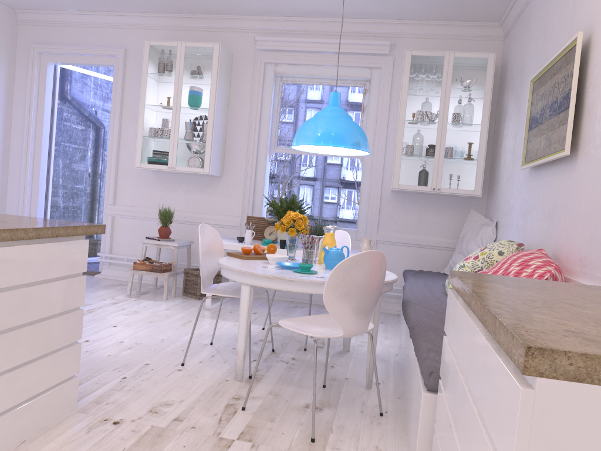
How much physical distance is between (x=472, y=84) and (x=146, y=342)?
11.7ft

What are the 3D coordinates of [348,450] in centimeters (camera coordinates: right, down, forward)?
(20, 96, 221)

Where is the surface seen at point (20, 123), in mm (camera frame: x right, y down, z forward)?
(-3232, -1184, 6015)

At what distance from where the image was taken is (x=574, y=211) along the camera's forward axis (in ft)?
8.70

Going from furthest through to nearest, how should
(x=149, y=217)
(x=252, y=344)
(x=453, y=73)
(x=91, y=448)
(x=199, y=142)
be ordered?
(x=149, y=217), (x=199, y=142), (x=453, y=73), (x=252, y=344), (x=91, y=448)

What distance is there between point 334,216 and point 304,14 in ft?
13.3

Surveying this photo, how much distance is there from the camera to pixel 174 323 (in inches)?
161

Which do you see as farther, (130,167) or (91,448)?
(130,167)

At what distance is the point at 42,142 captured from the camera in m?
6.03

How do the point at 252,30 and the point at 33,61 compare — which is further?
the point at 33,61

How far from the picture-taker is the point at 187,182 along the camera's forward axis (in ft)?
18.6

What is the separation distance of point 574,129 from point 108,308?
370 centimetres

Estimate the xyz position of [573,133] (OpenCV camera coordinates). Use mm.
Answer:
(1463, -492, 2787)

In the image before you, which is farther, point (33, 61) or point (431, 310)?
point (33, 61)

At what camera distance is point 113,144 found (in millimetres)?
5799

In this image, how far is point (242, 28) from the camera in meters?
5.51

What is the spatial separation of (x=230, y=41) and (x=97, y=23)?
1.56m

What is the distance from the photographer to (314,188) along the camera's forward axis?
881 centimetres

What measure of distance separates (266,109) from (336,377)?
3.28 metres

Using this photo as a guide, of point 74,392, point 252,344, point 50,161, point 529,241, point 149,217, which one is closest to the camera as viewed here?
point 74,392

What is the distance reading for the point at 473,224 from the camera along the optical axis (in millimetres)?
4963

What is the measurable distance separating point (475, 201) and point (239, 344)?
319 cm

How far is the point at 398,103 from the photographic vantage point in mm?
5268
